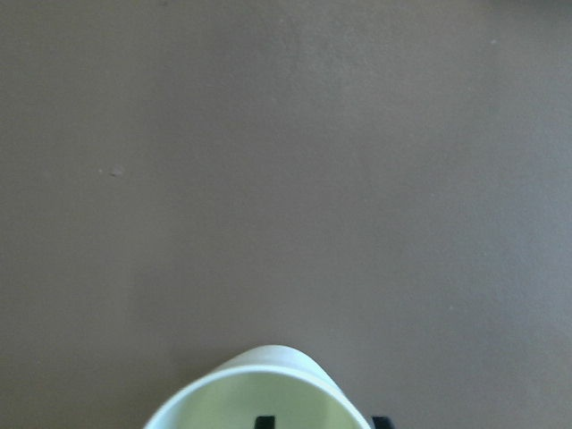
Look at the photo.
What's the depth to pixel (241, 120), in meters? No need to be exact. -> 0.21 m
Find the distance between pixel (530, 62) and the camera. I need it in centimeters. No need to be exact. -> 22 cm
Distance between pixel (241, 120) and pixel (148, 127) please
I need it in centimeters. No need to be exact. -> 5 cm
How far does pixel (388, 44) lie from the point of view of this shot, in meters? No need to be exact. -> 0.22 m
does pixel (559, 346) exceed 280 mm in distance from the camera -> no
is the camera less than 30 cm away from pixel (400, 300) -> yes
